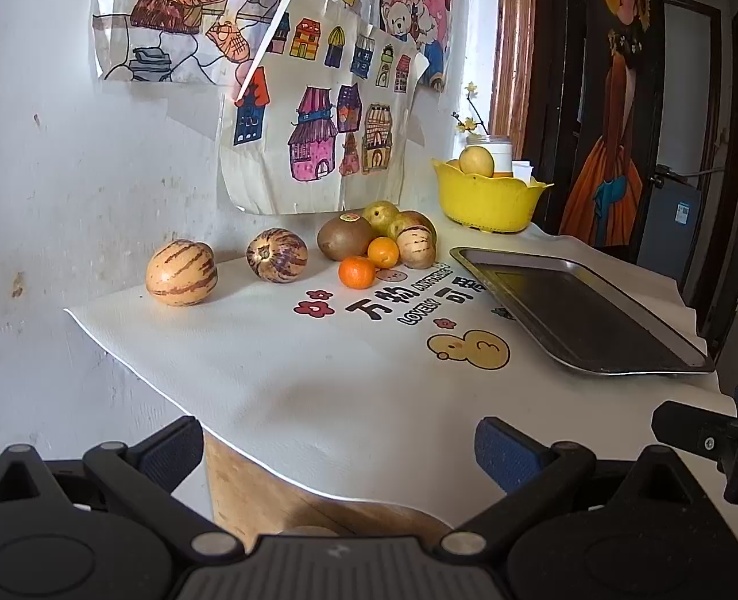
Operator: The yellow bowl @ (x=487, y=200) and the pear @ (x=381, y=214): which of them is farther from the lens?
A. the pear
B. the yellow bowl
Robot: B
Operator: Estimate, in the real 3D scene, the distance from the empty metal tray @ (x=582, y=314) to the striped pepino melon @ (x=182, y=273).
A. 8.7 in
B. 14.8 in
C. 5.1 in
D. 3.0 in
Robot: B
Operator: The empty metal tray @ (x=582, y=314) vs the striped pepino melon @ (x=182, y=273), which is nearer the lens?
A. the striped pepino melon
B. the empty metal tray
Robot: A
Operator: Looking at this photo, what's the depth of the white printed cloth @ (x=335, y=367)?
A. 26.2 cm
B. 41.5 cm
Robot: A
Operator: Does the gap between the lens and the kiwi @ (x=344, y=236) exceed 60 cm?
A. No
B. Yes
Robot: A
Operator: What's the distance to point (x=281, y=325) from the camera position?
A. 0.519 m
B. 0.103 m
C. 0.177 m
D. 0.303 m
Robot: D
